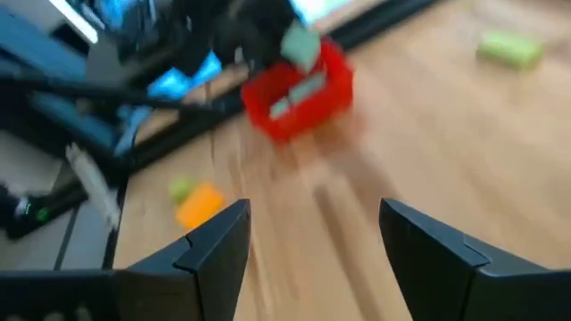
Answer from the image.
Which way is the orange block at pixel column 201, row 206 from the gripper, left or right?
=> Left, as far as I can tell.
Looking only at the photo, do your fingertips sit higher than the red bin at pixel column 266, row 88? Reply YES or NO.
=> NO.
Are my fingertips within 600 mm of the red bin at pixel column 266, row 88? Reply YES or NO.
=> YES
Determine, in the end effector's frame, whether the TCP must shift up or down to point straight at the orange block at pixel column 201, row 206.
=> You'd move down.
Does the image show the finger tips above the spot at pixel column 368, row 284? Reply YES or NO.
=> YES.
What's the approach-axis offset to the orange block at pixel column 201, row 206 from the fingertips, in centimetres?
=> Something like 24.0 cm.
